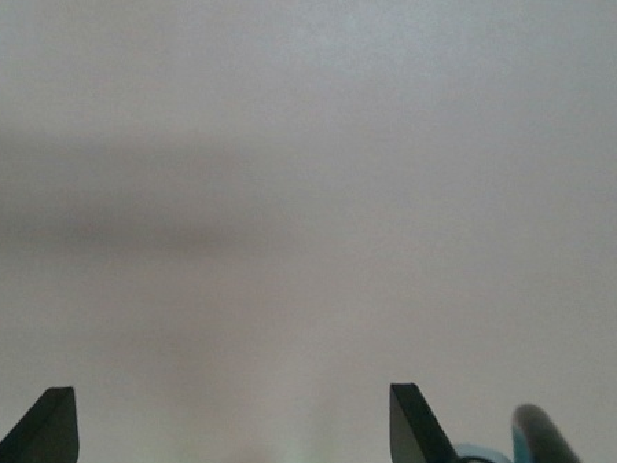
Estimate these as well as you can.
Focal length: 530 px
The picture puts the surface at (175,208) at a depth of 64.1 centimeters.
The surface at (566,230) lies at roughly 67.1 centimeters from the camera.
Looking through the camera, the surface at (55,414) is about 13.2 centimeters away.
